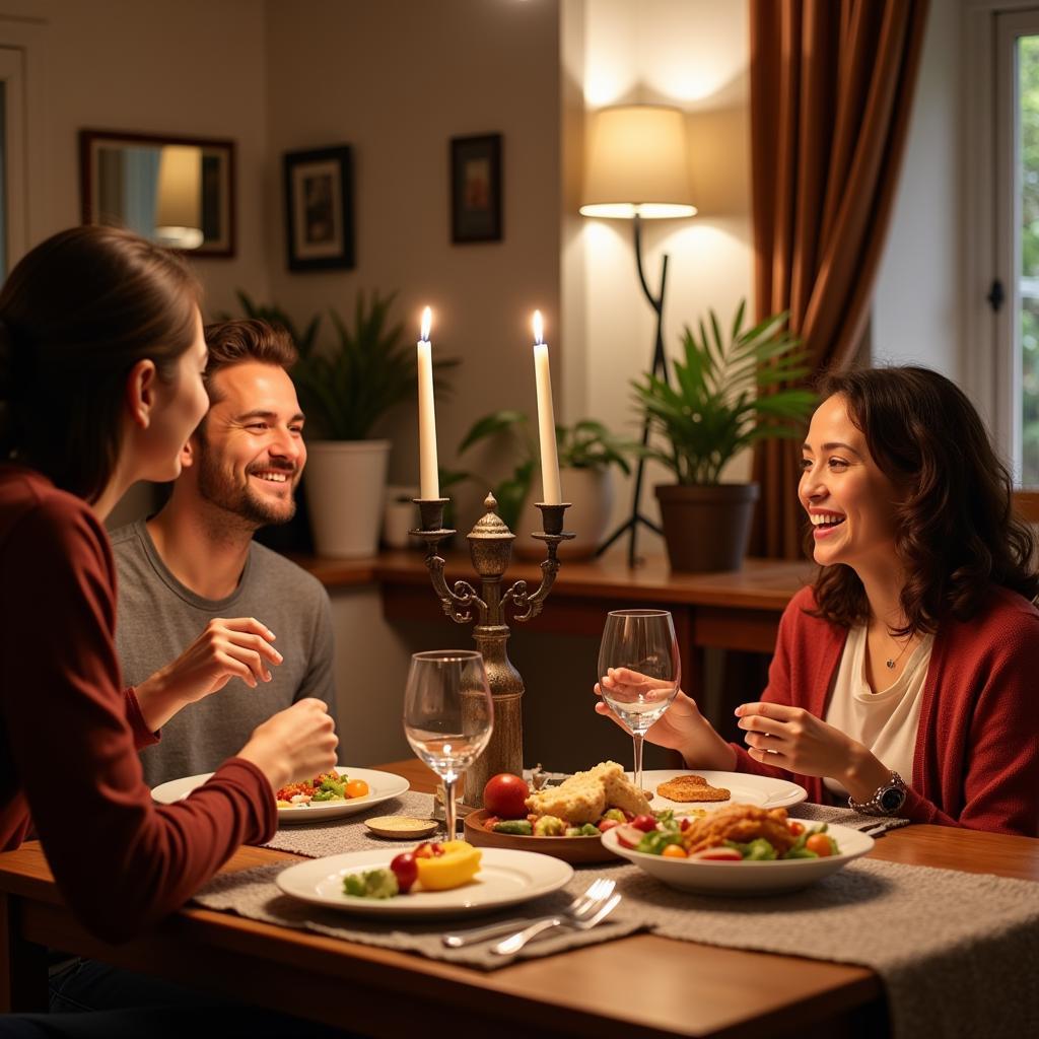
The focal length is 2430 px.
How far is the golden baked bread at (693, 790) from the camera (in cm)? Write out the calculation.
Edges: (656, 789), (728, 789)
Real size ~ 8.4 cm
Size in the image = 728 - 656 = 72 px
Depth = focal length * real size / size in the image = 2430 * 8.4 / 72 = 283.5 cm
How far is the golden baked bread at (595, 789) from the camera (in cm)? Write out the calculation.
Edges: (526, 806), (642, 790)
Real size ~ 12.7 cm
Size in the image = sqrt((642 - 526)**2 + (806 - 790)**2) = 117 px
Depth = focal length * real size / size in the image = 2430 * 12.7 / 117 = 263.8 cm
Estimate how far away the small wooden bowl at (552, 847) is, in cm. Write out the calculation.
Edges: (464, 825), (617, 857)
Real size ~ 16.4 cm
Size in the image = sqrt((617 - 464)**2 + (857 - 825)**2) = 156 px
Depth = focal length * real size / size in the image = 2430 * 16.4 / 156 = 255.5 cm
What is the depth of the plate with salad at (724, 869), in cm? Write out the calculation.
Edges: (601, 842), (874, 842)
Real size ~ 27.1 cm
Size in the image = 874 - 601 = 273 px
Depth = focal length * real size / size in the image = 2430 * 27.1 / 273 = 241.2 cm
